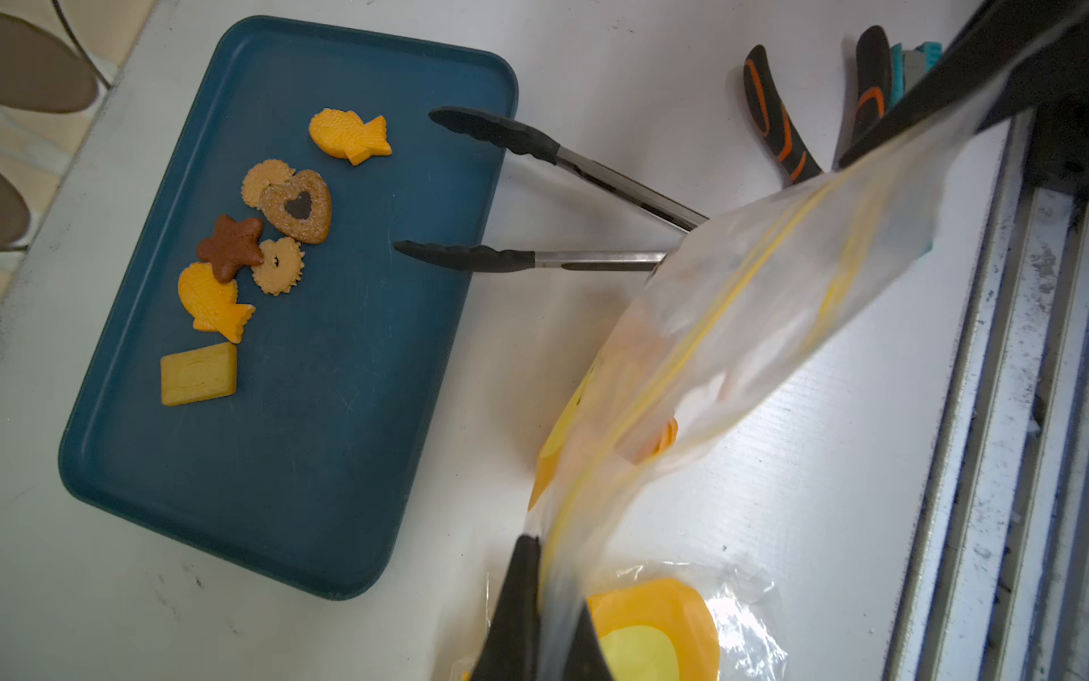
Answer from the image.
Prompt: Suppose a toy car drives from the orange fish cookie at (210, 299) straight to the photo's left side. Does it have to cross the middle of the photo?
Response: no

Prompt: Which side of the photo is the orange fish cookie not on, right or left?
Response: right

